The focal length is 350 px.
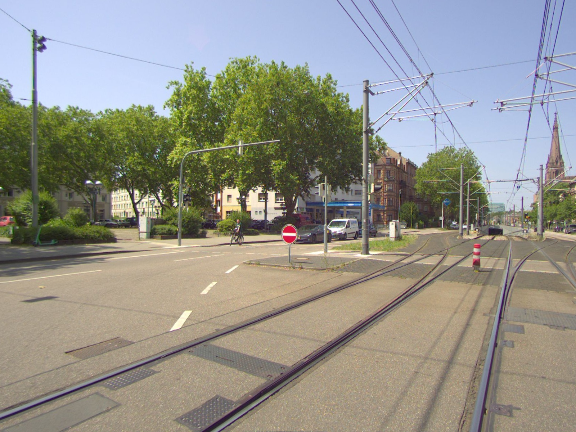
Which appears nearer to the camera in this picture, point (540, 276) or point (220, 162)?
point (540, 276)

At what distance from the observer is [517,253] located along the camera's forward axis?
51.0 feet

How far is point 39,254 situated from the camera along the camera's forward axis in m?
14.4

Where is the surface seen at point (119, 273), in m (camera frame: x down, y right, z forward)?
(1.50, -4.58, 9.59)

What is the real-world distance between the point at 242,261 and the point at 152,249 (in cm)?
691

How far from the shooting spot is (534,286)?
796 centimetres

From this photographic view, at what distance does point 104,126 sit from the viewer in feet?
169

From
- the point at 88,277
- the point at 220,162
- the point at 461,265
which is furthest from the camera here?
the point at 220,162

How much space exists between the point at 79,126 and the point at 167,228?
32.2 meters

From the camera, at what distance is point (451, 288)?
296 inches

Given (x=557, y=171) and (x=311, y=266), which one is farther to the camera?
(x=557, y=171)

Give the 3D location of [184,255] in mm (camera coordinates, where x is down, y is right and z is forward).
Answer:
(1520, -4105, 14045)

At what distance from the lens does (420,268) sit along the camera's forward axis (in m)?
10.6

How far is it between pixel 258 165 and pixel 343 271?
108 ft

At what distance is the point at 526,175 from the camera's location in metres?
38.3

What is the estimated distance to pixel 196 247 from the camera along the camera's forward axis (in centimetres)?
1776

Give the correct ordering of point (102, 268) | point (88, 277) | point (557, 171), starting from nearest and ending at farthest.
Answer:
point (88, 277)
point (102, 268)
point (557, 171)

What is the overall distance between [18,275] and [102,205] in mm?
76343

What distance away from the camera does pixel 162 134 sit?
53.4m

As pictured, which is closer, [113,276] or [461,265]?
[113,276]

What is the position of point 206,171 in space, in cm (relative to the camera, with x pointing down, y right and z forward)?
(-559, -1071, 4643)

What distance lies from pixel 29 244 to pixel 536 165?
146 feet

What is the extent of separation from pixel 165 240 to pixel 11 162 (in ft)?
94.7
